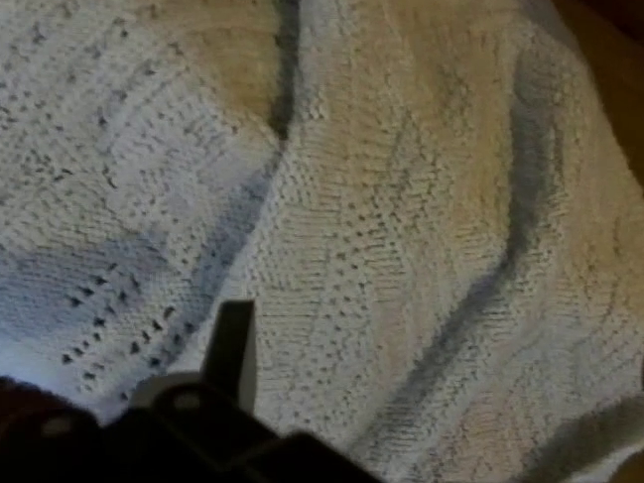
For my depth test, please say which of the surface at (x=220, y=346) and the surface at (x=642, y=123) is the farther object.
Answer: The surface at (x=642, y=123) is the farther one.
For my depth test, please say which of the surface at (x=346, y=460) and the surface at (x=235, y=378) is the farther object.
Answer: The surface at (x=235, y=378) is the farther one.
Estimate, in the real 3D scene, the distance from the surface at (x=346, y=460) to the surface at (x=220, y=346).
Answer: Somewhere around 0.047m.
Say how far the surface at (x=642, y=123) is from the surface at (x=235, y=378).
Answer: About 0.654m, straight-line.
